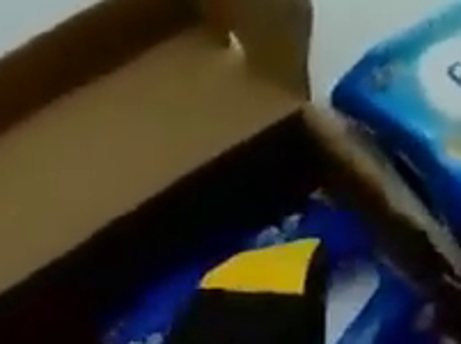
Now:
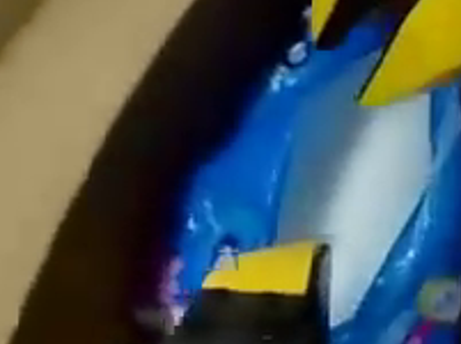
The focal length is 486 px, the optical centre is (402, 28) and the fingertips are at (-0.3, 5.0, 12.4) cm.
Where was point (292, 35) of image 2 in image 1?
[295, 207]
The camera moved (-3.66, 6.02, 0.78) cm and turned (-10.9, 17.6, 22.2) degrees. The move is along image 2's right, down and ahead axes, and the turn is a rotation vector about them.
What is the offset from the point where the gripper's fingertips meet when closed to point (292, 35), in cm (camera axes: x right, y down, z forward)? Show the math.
Same point in image 1: (295, 207)
Lens distortion: too large to triangulate
Depth: about 16.7 cm
Right of the camera = (x - centre x) * depth / focal length = (292 - 402) * 16.7 / 486 = -3.8 cm
Down from the camera = (y - centre y) * depth / focal length = (35 - 28) * 16.7 / 486 = 0.2 cm
From the fingertips = (right, down, depth) - fingertips = (-3.8, 0.2, 16.7) - (-0.3, 5.0, 12.4) = (-3.5, -4.8, 4.3) cm
Between the fingers? no
